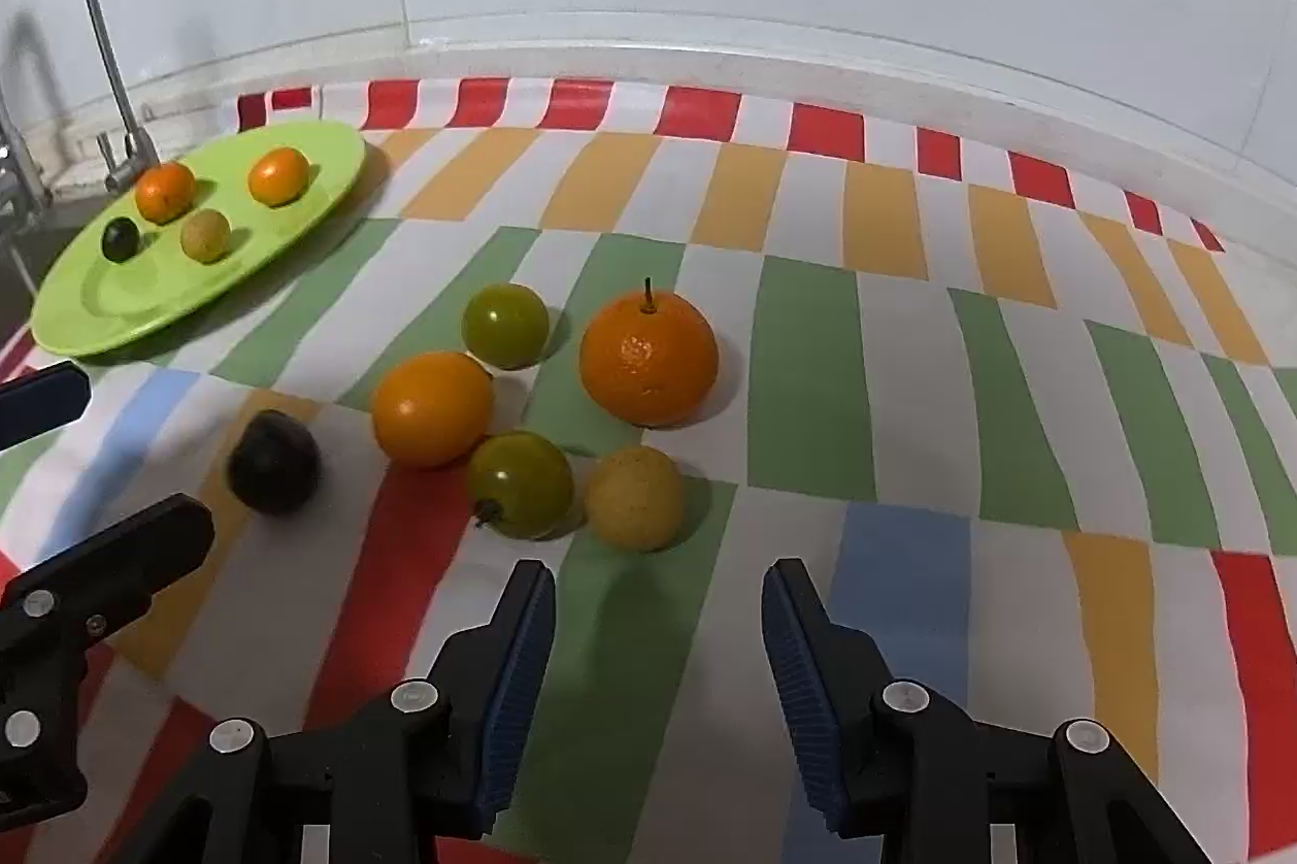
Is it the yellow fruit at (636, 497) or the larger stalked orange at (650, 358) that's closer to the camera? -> The yellow fruit is nearer the lens.
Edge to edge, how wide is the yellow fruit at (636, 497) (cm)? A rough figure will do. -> Probably around 3 centimeters.
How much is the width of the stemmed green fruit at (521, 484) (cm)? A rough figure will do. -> 3 centimeters, roughly.
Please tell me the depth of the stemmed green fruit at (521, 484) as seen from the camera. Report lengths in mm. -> Roughly 153 millimeters from the viewpoint.
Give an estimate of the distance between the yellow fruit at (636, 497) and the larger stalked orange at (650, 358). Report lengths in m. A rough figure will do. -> Roughly 0.04 meters in a straight line.
